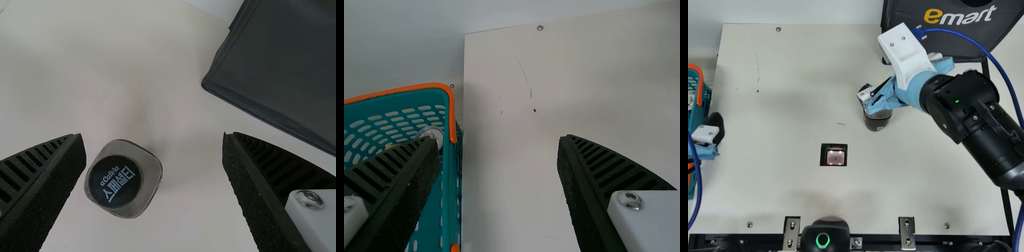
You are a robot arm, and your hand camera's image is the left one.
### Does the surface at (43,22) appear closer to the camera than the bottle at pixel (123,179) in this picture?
no

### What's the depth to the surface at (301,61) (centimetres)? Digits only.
19.3

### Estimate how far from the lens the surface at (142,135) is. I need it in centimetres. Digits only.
31.8

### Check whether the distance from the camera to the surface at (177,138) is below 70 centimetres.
yes

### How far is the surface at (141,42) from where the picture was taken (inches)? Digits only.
13.8

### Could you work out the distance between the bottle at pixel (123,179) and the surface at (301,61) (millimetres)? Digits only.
192

